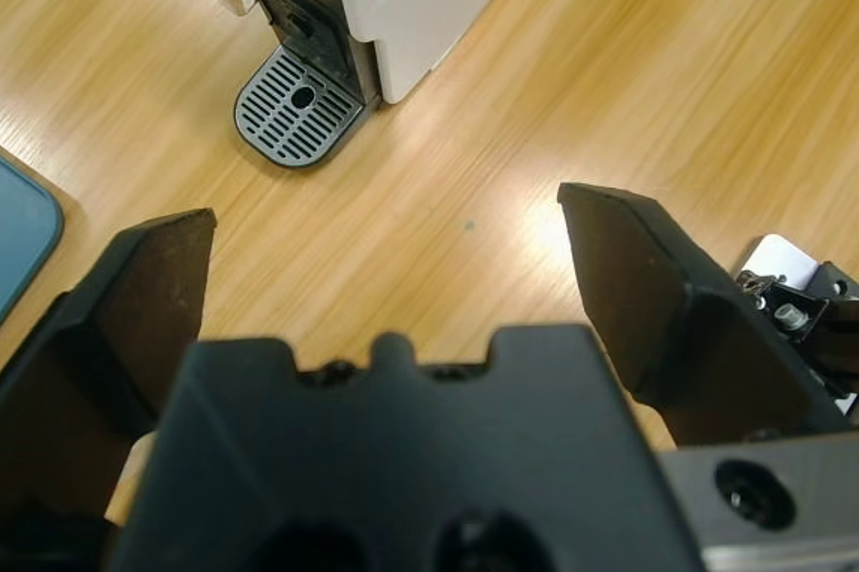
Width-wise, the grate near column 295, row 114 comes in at 8.4 cm.
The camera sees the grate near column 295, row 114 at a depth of 33.4 cm.
